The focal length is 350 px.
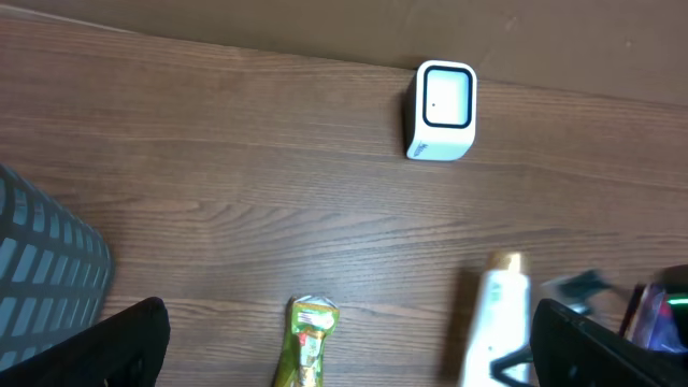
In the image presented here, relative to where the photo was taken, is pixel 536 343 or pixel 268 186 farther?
pixel 268 186

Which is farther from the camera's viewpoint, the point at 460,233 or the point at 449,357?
the point at 460,233

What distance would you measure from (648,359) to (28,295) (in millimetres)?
344

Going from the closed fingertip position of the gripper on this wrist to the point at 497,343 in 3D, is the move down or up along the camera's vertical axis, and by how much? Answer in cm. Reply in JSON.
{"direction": "down", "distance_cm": 12.9}

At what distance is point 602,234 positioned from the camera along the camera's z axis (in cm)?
54.9

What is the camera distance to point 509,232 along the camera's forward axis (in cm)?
52.3

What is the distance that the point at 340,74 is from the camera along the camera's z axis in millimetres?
560

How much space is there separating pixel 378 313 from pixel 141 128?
0.409 meters

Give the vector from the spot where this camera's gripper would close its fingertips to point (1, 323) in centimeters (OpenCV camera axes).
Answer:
(-22.6, 5.0, 13.2)

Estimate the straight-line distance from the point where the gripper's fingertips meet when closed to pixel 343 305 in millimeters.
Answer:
372

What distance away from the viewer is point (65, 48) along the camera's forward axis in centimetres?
49.7

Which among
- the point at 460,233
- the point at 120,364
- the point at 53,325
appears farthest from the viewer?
the point at 460,233

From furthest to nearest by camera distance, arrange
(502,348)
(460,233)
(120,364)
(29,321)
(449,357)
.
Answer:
(460,233) → (449,357) → (502,348) → (29,321) → (120,364)

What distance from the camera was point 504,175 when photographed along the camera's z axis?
553 mm

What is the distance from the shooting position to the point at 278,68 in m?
0.545

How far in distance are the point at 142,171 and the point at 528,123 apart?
0.603m

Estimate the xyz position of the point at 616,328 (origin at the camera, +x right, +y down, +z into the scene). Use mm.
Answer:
(393, 195, 503)

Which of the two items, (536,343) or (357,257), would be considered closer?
(536,343)

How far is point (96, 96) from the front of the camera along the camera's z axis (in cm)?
48.3

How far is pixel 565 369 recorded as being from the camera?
7.9 cm

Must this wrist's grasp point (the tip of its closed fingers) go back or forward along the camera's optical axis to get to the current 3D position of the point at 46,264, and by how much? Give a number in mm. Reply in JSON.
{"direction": "forward", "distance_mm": 172}

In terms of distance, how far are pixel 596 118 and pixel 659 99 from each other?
14.1 cm

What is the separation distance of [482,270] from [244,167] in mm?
366

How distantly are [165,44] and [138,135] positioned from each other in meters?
0.156

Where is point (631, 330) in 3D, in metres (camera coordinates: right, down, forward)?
(0.409, 0.195, 0.496)

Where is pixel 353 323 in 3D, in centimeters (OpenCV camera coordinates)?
(0.8, 16.4, 44.6)

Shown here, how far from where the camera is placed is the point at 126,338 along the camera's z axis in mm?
76
